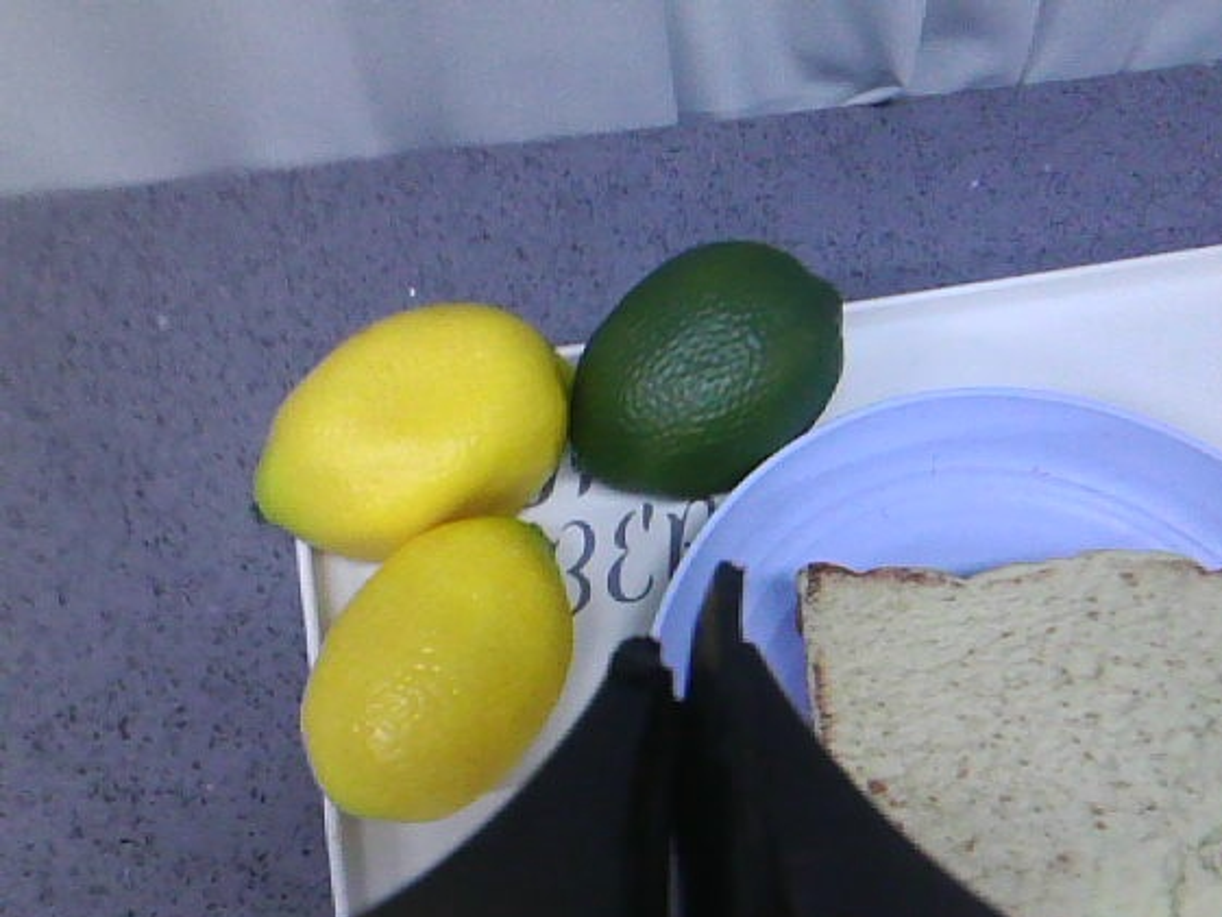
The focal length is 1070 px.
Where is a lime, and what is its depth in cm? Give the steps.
Position in the image: (709, 360)
Edge pixels: (598, 480), (809, 269)
Span in the image = sqrt((809 - 598)^2 + (480 - 269)^2) = 298 px
Physical span ≈ 8.6 cm
Distance from the camera = focal length * physical span / span in the image = 1070 * 8.6 / 298 = 30.9 cm
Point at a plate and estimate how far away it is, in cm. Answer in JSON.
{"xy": [959, 482], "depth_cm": 33.3}
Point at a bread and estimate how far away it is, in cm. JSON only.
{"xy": [1133, 763], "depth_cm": 24.6}
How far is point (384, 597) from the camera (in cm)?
25.3
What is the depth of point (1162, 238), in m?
0.408
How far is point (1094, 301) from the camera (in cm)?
38.3
